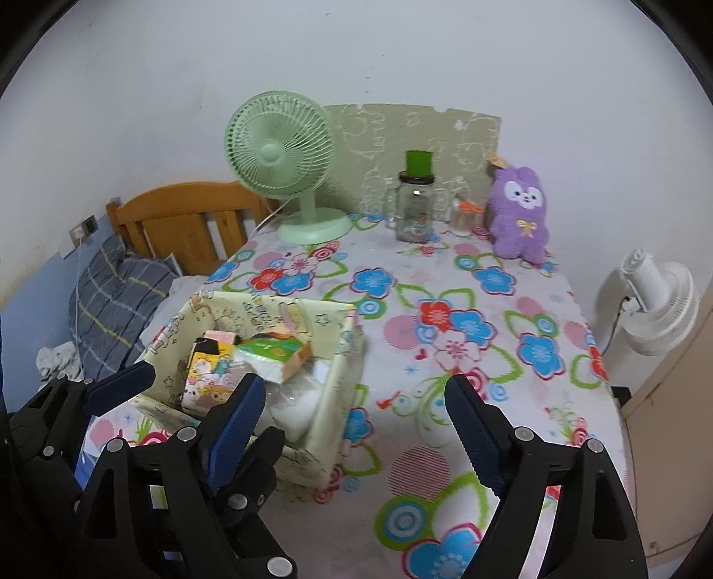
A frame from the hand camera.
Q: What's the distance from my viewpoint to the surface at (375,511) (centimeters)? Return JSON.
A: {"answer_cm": 19.6}
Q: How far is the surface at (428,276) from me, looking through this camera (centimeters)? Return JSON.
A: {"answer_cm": 46.1}
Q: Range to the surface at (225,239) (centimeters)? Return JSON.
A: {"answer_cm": 82.3}
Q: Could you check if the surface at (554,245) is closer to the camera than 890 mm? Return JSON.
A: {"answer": true}
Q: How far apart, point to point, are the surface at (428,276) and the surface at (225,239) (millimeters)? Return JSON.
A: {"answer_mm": 682}
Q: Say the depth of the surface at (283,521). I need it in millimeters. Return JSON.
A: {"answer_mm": 188}
